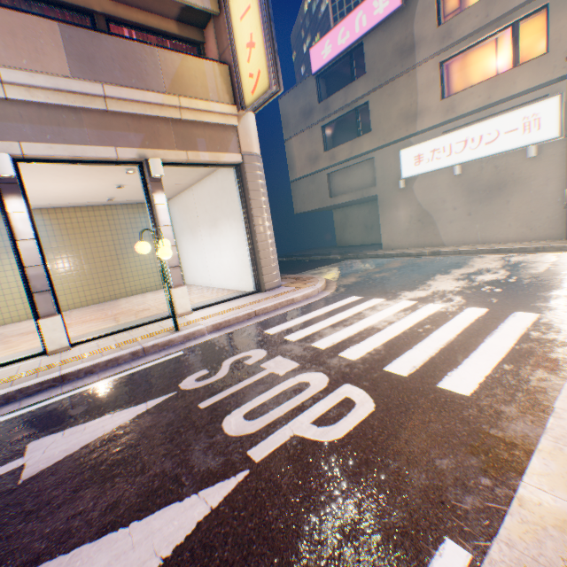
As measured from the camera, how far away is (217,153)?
8453 millimetres

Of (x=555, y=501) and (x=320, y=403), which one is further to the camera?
(x=320, y=403)

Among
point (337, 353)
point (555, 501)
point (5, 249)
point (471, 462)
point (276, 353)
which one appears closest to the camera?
point (555, 501)

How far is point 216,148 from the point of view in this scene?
27.7 ft

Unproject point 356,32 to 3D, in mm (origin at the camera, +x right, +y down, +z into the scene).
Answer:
(3940, -13538, 15281)

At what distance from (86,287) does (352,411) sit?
44.9 feet

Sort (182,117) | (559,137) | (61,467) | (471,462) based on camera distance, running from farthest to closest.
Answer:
(559,137)
(182,117)
(61,467)
(471,462)

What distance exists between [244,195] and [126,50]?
4.45 meters

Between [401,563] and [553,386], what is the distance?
8.68ft

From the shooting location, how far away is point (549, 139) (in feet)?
34.5

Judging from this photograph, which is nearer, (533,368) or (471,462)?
(471,462)

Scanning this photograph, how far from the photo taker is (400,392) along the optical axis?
3.37m

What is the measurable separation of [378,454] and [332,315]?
167 inches

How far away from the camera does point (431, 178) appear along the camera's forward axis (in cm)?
1420

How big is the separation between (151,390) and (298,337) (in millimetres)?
2694

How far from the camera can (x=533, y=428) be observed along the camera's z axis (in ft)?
8.38

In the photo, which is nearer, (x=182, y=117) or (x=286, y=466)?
(x=286, y=466)

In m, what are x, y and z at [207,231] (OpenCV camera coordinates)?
(-3.21, -2.19, 12.00)

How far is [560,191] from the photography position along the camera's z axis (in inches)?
424

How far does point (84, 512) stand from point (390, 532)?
2.47 metres

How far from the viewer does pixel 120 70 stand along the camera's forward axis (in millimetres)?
6684

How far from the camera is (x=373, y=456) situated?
99.1 inches

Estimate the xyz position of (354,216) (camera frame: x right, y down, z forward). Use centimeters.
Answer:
(595, -558, 2364)
